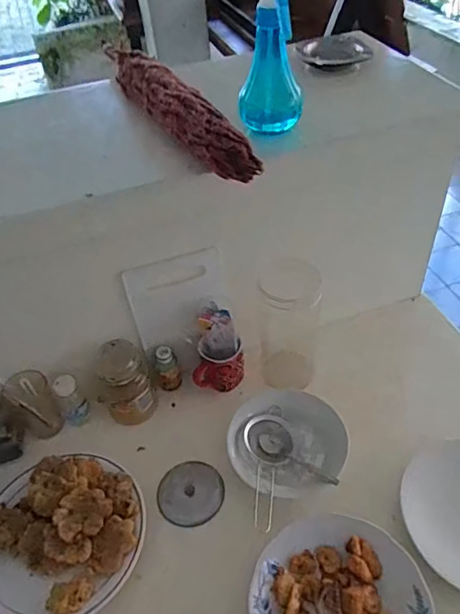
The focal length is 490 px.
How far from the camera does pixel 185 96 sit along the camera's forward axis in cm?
60.1

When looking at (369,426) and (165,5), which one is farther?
(165,5)

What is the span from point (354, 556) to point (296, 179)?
50.1 centimetres

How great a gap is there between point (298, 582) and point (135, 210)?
1.584 feet

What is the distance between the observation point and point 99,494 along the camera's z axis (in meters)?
0.647

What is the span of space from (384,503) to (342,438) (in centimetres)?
9.9

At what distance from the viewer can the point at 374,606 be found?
0.552 meters

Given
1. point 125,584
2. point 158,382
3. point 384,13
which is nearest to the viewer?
point 125,584

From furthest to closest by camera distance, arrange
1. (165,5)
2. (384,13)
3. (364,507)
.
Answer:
1. (165,5)
2. (384,13)
3. (364,507)

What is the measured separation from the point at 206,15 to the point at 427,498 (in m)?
2.142

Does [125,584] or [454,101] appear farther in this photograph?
[454,101]

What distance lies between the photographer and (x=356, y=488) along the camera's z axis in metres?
0.679

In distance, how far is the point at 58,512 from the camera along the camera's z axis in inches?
24.62

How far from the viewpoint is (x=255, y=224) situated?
70.2cm

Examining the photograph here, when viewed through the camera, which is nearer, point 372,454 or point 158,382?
point 372,454

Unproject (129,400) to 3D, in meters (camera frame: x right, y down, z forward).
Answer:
(-0.149, 0.138, 0.725)

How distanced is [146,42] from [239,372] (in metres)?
2.018

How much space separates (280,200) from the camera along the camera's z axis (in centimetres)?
72.3

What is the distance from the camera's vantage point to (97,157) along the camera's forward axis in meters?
0.653

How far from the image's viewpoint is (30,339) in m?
0.723

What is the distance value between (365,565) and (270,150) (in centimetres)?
52.8

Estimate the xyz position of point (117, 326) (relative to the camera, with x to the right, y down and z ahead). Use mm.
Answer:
(-163, 29, 715)

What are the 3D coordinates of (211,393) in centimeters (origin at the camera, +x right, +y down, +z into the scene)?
(-3.0, 14.0, 80.3)
